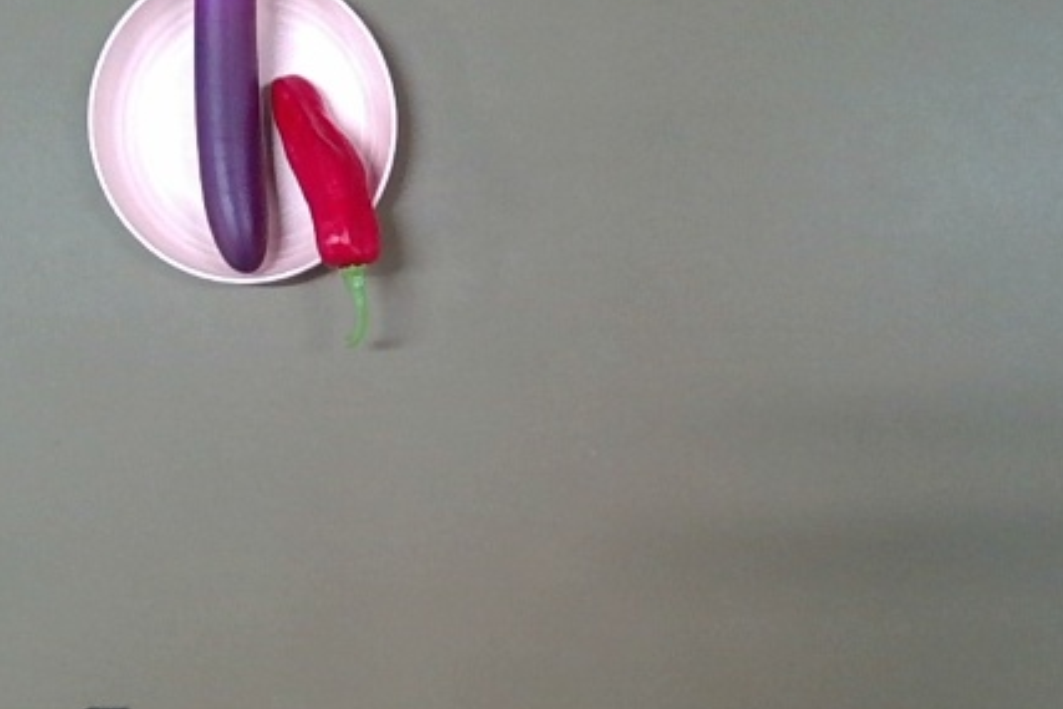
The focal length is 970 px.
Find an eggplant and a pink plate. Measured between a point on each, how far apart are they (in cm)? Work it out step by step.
Eggplant: at (232, 75), depth ≈ 57.4 cm
Pink plate: at (140, 125), depth ≈ 62.9 cm
Offset across the image ≈ 7.6 cm
Depth offset = 62.9 - 57.4 = 5.5 cm
Straight-line distance = √(offset across the image² + depth offset²) = √(7.6² + 5.5²) = 9.4 cm
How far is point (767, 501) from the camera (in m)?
0.639
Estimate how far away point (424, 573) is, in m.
0.663
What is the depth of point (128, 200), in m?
0.631
